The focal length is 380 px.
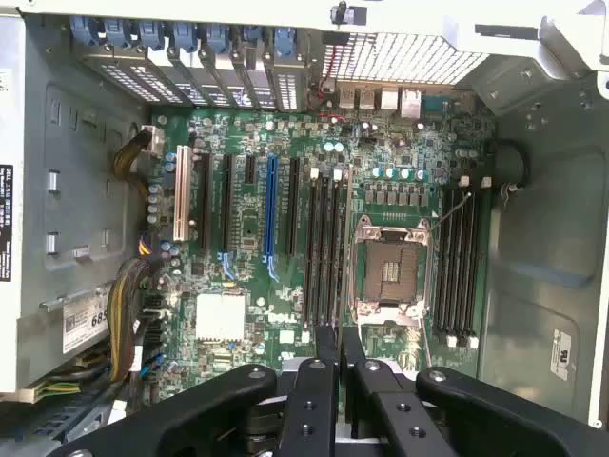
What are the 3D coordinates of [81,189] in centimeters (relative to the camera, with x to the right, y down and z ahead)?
(-15.4, -3.0, 25.7)

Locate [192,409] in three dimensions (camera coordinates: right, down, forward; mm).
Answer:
(-25, 40, 85)

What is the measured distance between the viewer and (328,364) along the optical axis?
11.4 centimetres

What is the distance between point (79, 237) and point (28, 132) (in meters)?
0.079

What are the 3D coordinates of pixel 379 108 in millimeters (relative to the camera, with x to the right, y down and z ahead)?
(67, -110, 329)

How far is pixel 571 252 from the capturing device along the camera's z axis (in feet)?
0.824

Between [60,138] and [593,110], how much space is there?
1.098 ft

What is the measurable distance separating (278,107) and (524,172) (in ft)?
0.699

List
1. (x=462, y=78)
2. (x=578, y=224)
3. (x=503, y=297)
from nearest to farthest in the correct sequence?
(x=578, y=224) < (x=462, y=78) < (x=503, y=297)

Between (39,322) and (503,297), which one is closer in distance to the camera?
(39,322)

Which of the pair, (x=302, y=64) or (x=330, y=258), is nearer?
(x=302, y=64)

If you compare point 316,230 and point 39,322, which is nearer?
point 39,322

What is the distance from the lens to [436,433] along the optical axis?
75mm

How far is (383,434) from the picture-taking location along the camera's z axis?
0.263ft

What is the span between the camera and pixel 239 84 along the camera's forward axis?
280 millimetres

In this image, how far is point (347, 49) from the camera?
9.88 inches

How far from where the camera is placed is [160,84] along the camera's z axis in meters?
0.287

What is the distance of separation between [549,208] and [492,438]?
24.2cm

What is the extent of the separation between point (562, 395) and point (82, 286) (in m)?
0.339

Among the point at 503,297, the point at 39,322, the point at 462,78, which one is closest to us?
the point at 39,322

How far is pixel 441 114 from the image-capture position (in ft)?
1.138

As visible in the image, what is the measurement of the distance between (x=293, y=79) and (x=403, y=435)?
0.786ft

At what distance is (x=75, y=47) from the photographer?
236mm
